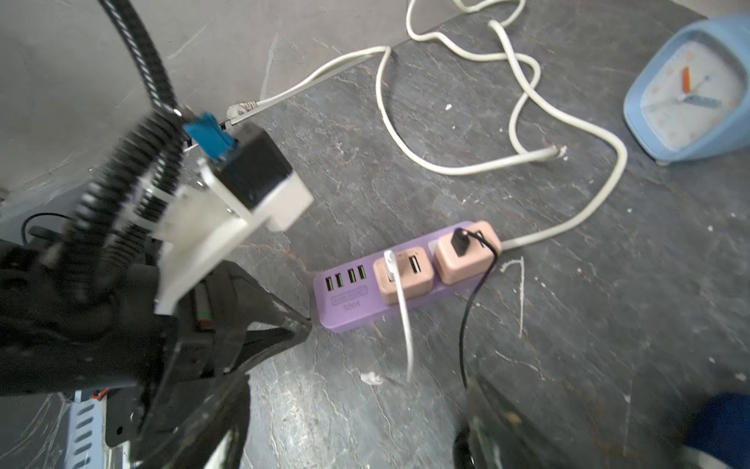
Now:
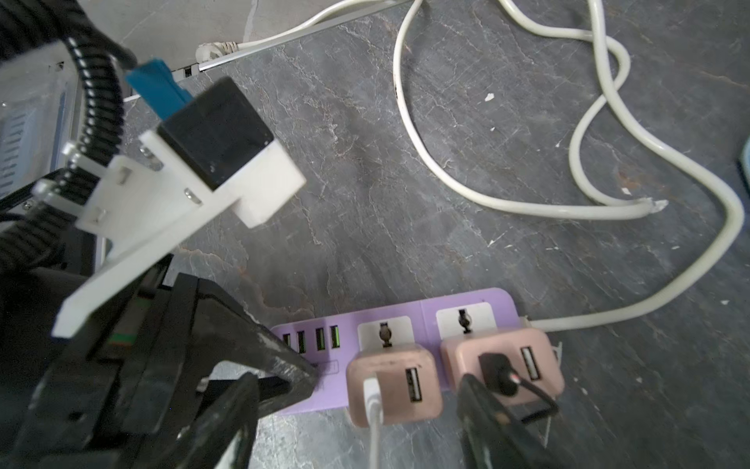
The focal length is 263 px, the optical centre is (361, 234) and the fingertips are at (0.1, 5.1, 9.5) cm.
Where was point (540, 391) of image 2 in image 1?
[491, 245]
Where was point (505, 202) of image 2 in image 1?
[465, 168]
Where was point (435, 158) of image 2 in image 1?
[416, 153]
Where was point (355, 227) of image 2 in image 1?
[365, 208]
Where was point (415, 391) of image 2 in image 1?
[416, 267]
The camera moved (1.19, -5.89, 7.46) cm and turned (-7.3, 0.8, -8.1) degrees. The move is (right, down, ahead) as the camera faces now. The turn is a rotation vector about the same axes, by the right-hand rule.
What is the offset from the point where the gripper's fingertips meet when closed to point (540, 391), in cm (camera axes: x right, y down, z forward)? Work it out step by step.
In image 1: (491, 245)
Lens distortion: small
Corrected for the turn = (491, 245) rotated by (7.3, -0.8, 8.1) degrees = (486, 229)
Disparity in y = 229 - 391 = -162 px
Pixels from centre = 229 - 234 = -5 px
Depth = (focal length · move down - pixels from centre · move ahead) / disparity = (263 · (-5.89) - (-5) · 7.46) / (-162) = (-1549.07 - (-37.3)) / (-162) = -1511.77 / (-162) = 9.3 cm
Right of the camera ≈ 6.4 cm
Down from the camera ≈ 5.2 cm
Offset = (right, down, depth) - fingertips = (6.4, 5.2, 9.3) - (0.1, 5.1, 9.5) = (6.3, 0.1, -0.2) cm
Between the fingers? no
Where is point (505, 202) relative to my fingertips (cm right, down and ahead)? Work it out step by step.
In image 1: (465, 168)
Lens distortion: small, but non-square pixels can throw off triangulation
Estimated depth ≈ 17.8 cm
Right of the camera = (x - centre x) · depth / focal length = (505 - 361) · 17.8 / 263 = 9.7 cm
Down from the camera = (y - centre y) · depth / focal length = (202 - 234) · 17.8 / 263 = -2.2 cm
Offset = (right, down, depth) - fingertips = (9.7, -2.2, 17.8) - (0.1, 5.1, 9.5) = (9.6, -7.3, 8.3) cm
Between the fingers? no
